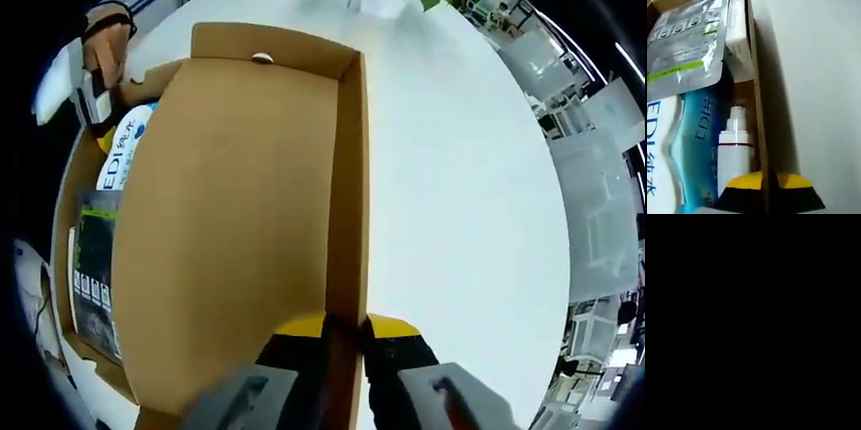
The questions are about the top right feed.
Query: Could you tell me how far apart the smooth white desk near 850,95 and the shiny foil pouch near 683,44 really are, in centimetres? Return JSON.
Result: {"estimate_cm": 19.7}
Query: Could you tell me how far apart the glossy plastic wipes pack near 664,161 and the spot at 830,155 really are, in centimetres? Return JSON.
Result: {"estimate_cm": 15.3}
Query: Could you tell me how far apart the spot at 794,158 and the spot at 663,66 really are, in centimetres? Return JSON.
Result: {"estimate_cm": 15.4}
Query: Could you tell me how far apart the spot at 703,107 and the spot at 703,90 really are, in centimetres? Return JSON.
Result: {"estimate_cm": 1.5}
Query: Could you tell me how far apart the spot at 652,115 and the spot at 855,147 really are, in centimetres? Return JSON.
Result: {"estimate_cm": 20.2}
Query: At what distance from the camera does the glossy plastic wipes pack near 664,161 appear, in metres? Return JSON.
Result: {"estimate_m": 0.089}
